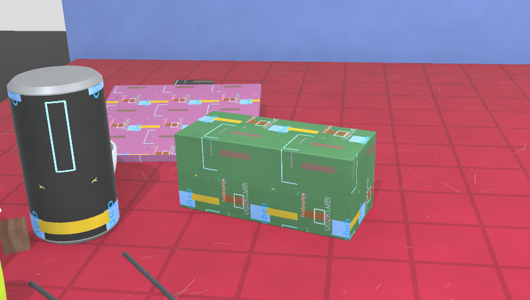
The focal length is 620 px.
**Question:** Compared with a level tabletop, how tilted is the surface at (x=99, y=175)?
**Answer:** 90 deg.

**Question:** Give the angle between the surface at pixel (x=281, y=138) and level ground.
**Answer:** 0 deg.

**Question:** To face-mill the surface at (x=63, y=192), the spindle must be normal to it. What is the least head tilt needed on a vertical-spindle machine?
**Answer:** 90 deg.

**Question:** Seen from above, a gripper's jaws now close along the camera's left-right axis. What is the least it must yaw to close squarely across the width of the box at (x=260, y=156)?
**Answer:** 65 deg.

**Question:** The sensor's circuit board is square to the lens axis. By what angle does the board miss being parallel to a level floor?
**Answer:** 68 deg.

